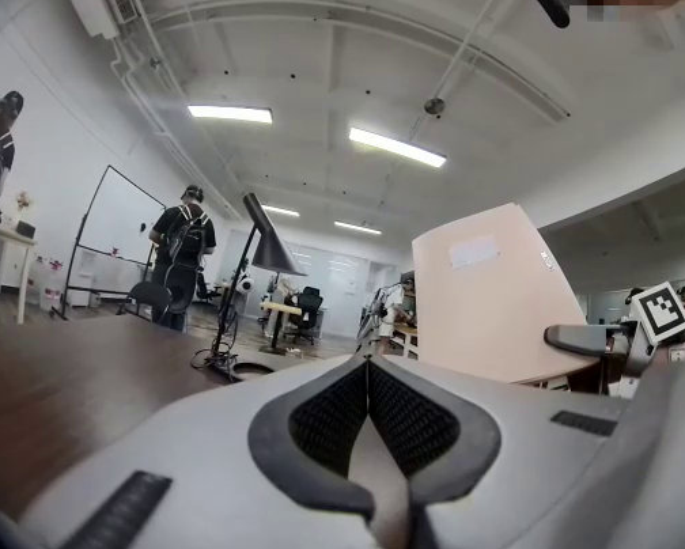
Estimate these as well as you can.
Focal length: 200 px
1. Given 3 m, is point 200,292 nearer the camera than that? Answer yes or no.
No.
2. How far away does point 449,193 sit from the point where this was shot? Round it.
4.2 m.
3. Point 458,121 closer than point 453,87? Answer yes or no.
No.
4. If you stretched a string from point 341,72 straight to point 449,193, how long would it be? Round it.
3.5 m.
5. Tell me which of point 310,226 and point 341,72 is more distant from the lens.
Point 310,226.
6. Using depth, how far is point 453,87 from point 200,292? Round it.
6.9 m.
